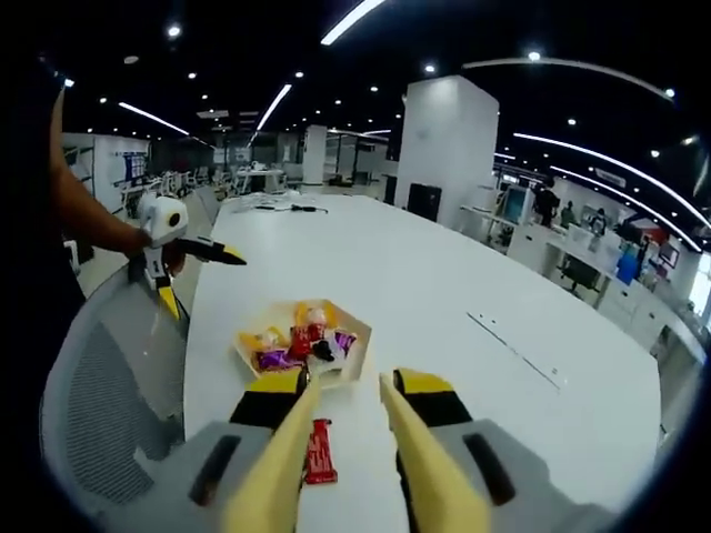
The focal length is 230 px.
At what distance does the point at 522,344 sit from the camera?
39.3 cm

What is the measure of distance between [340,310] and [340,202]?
50.46 inches

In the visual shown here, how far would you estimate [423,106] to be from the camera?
2643 mm

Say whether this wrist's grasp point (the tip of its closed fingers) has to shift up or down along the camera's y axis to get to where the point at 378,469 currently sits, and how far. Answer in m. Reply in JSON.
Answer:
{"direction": "down", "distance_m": 0.172}

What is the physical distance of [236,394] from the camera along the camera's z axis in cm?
26.1

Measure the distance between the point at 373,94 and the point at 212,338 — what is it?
5.047 meters

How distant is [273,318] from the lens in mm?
404

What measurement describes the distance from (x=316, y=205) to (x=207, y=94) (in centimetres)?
458.6

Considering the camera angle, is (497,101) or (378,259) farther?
(497,101)

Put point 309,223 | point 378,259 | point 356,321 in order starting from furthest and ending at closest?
point 309,223 → point 378,259 → point 356,321

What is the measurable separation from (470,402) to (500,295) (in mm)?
421

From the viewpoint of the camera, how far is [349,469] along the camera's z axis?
190 mm

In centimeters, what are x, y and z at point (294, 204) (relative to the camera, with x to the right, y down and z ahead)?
(-33.5, -37.7, 131.3)

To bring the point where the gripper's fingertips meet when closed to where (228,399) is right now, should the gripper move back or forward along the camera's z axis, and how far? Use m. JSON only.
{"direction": "forward", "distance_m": 0.123}

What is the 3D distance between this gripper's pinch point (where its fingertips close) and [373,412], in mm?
195

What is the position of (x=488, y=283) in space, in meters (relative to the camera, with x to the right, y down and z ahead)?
(0.433, 0.047, 0.654)

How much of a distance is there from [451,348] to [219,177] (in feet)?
21.773

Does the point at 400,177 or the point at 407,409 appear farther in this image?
the point at 400,177

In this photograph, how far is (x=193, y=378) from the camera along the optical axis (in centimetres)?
26.4

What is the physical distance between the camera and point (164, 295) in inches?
9.22

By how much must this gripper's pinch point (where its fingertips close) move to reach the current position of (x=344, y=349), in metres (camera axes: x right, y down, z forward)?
(-0.022, 0.069, 0.222)

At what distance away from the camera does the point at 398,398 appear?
7.8cm

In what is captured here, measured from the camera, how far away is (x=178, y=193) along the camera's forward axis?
4627 millimetres

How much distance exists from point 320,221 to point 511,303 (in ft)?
2.825

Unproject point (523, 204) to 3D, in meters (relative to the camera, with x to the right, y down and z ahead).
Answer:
(1.670, -0.624, 1.766)

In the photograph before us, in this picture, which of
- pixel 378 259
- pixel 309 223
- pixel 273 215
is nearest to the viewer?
pixel 378 259
